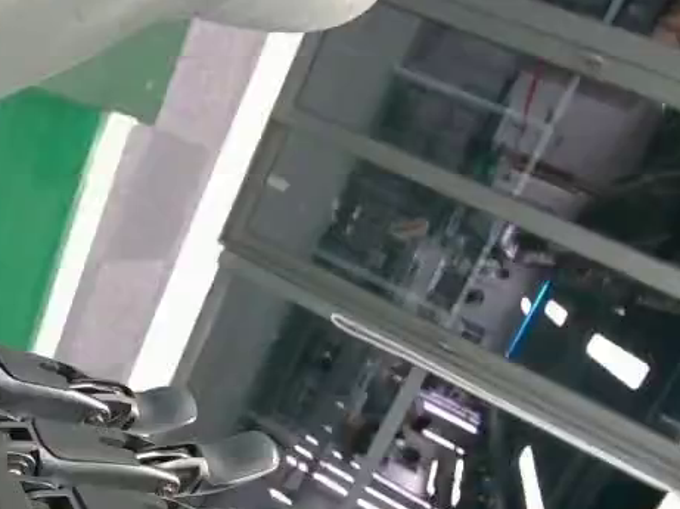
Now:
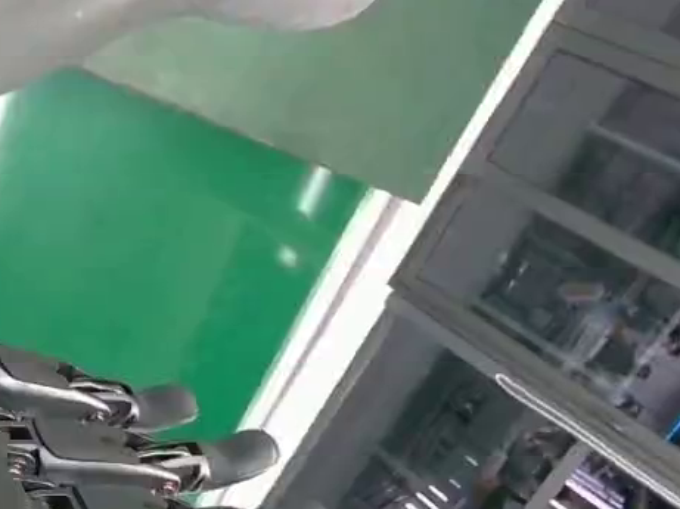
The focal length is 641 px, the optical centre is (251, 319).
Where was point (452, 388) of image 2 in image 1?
[306, 340]
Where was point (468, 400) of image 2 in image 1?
[326, 349]
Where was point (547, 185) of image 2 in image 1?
[364, 128]
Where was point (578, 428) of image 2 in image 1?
[420, 357]
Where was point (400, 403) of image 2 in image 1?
[259, 362]
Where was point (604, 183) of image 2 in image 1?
[419, 123]
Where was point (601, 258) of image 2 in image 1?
[422, 194]
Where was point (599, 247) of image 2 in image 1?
[419, 183]
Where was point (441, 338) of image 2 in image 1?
[285, 292]
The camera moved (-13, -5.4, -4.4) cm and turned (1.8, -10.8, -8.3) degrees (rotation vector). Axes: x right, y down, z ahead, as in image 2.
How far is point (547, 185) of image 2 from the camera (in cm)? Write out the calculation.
Match in image 1: (364, 128)
Lens distortion: small
With the camera's turn undone = (364, 128) rotated by (-1.8, 10.8, 8.3) degrees = (519, 168)
Shift in x = 519 - 547 = -28 px
Pixels from centre = 519 - 251 = 268 px
Depth = (focal length * move right - pixels from centre * move ahead) / shift = (641 * (-13) - 268 * (-4.4)) / (-28) = (-8333 - (-1179.2)) / (-28) = -7153.8 / (-28) = 255.5 cm
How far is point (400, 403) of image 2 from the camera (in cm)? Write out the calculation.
Match in image 1: (259, 362)
Lens distortion: small
With the camera's turn undone = (259, 362) rotated by (-1.8, 10.8, 8.3) degrees = (373, 393)
Shift in x = 373 - 400 = -27 px
Pixels from centre = 373 - 251 = 122 px
Depth = (focal length * move right - pixels from centre * move ahead) / shift = (641 * (-13) - 122 * (-4.4)) / (-27) = (-8333 - (-536.8)) / (-27) = -7796.2 / (-27) = 288.7 cm
